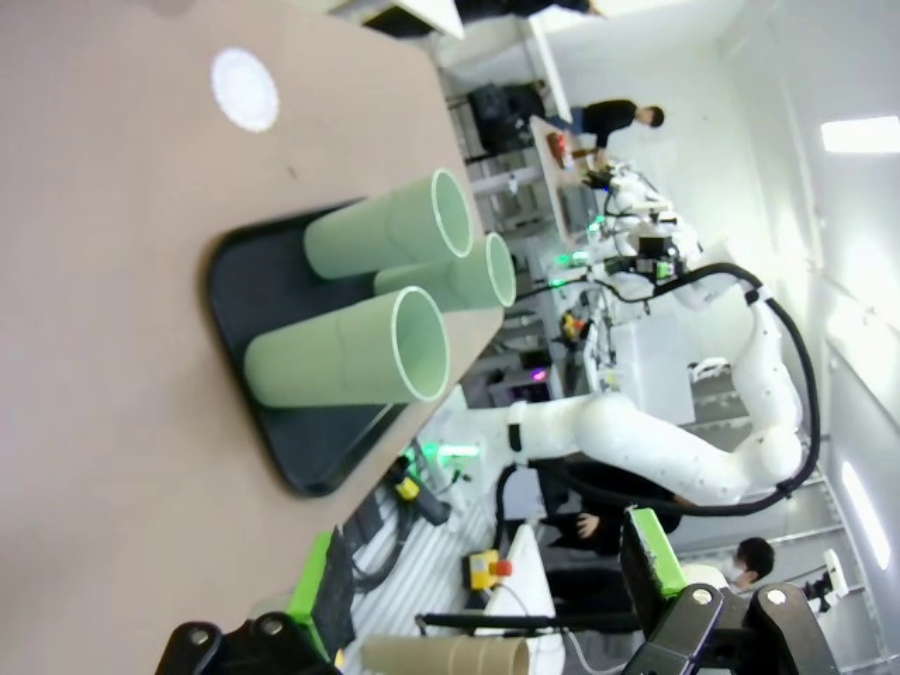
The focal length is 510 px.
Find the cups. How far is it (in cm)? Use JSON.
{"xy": [350, 359], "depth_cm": 36.0}
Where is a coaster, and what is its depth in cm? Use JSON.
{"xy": [243, 90], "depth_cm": 45.2}
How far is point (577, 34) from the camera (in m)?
3.418
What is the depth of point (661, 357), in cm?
235.5
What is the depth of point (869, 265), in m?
2.465
